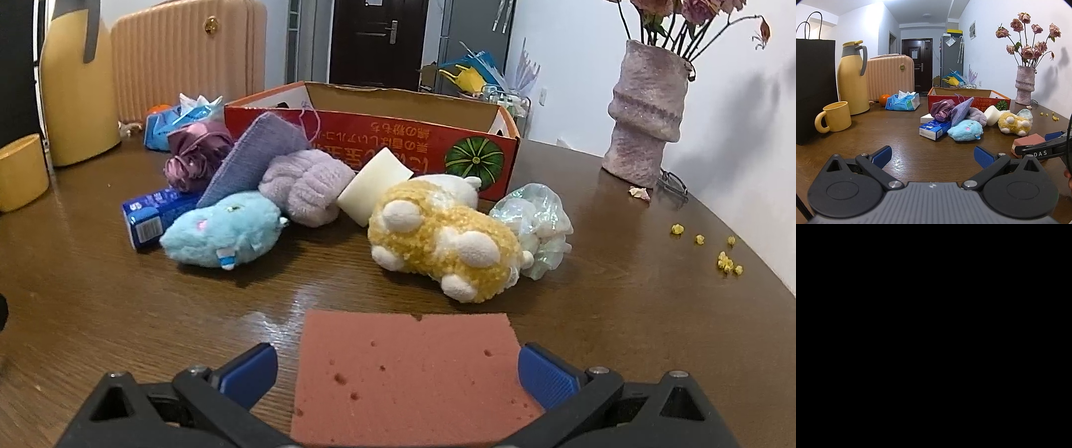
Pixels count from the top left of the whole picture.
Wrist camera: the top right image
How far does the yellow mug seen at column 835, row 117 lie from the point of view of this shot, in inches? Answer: Roughly 12.2 in.
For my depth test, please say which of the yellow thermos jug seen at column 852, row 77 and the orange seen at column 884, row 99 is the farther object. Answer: The orange, it's more distant.
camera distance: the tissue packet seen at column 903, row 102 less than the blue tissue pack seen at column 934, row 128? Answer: No
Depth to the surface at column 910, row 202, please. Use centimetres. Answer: The surface at column 910, row 202 sits about 4.6 cm away.
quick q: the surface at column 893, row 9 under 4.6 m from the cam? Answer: Yes
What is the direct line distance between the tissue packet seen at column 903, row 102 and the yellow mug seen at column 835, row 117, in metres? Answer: It comes to 0.271 m.
